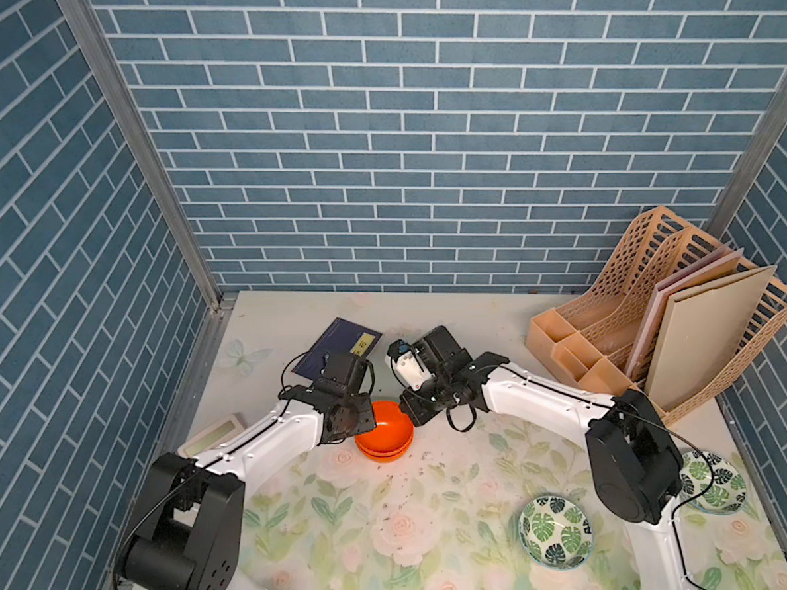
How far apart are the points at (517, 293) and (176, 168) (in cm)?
83.6
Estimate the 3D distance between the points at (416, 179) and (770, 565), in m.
0.964
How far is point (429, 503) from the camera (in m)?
0.899
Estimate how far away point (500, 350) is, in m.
1.140
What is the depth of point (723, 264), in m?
0.891
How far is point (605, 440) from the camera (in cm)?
52.9
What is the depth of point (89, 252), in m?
0.805
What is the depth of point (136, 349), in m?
0.947
